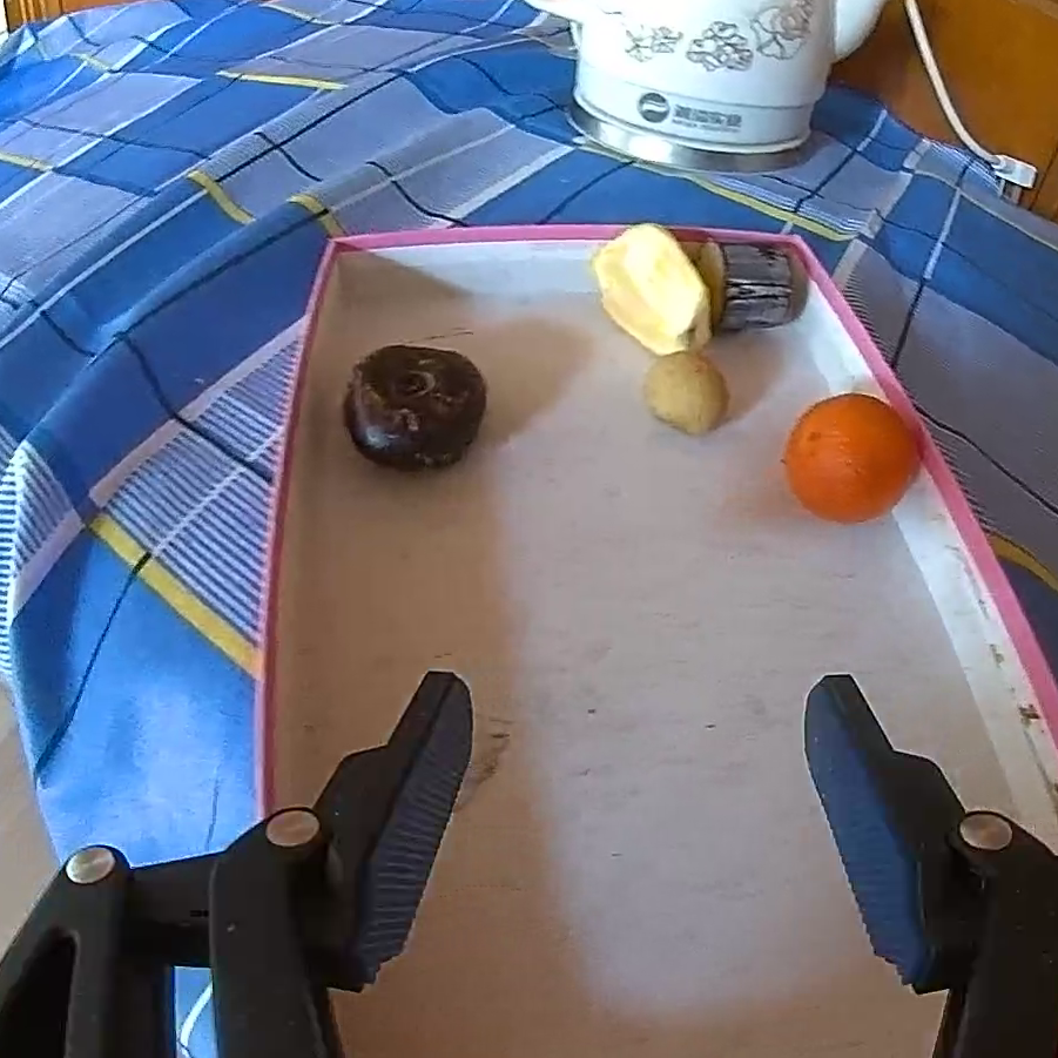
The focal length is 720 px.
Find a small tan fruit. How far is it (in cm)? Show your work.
Location: (684, 385)
Endpoints: (649, 371), (726, 410)
Size in the image = sqrt((726 - 649)**2 + (410 - 371)**2) = 86 px
Physical size ~ 2.8 cm
Depth = focal length * physical size / size in the image = 720 * 2.8 / 86 = 23.4 cm
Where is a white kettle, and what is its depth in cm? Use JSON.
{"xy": [715, 14], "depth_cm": 30.8}
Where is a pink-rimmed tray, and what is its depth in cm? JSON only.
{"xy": [638, 995], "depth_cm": 13.2}
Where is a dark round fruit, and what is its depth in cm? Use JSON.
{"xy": [416, 402], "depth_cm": 20.0}
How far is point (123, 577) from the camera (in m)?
0.176
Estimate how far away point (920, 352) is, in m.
0.291
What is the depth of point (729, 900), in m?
0.149
